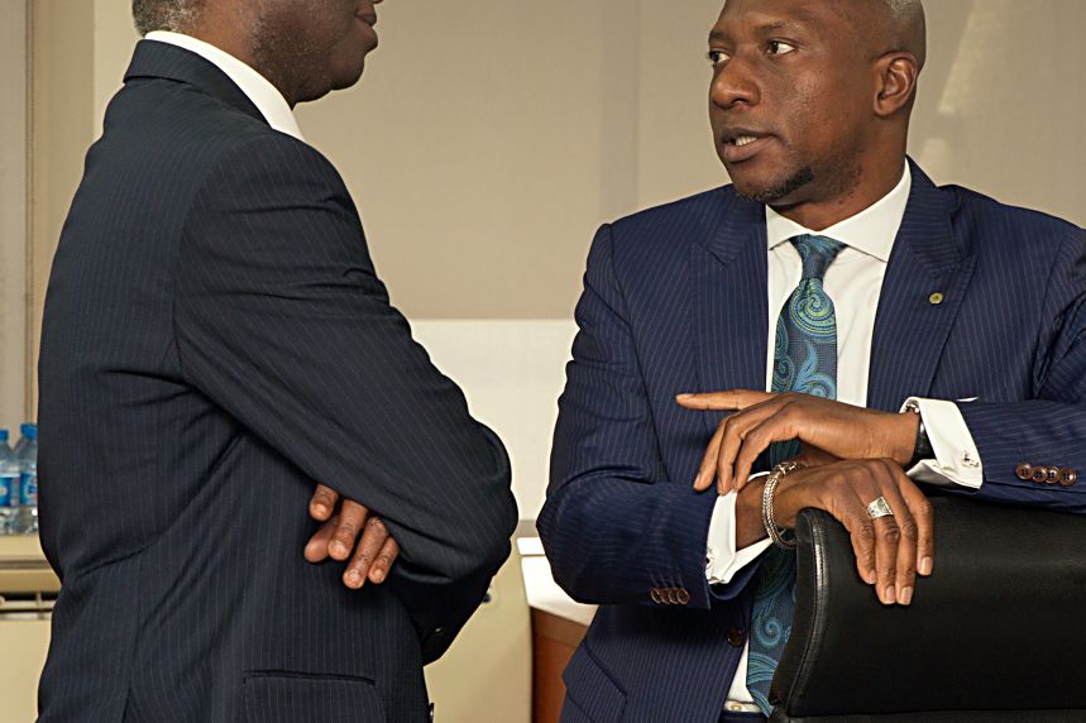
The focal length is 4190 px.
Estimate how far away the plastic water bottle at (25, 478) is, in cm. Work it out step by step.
Edge pixels: (27, 422), (26, 533)
Actual size ≈ 14.0 cm
Size in the image = √((27 - 26)² + (533 - 422)²) = 111 px
Distance = focal length × actual size / size in the image = 4190 × 14.0 / 111 = 528.5 cm
